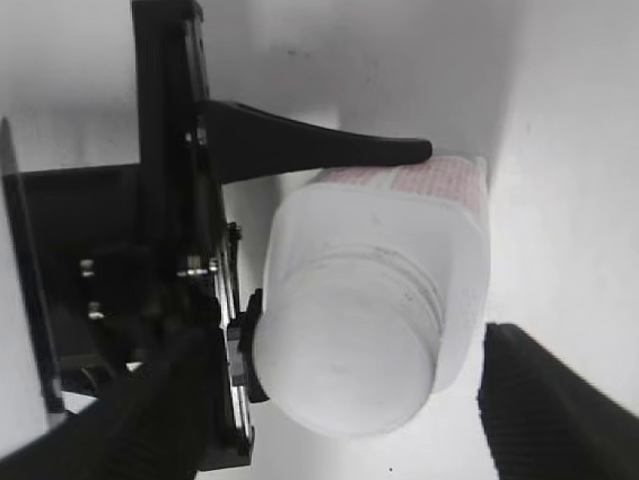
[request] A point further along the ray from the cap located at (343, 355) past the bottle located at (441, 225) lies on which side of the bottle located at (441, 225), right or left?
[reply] right
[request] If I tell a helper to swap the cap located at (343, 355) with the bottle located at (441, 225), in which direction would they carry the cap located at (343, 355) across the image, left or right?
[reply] right
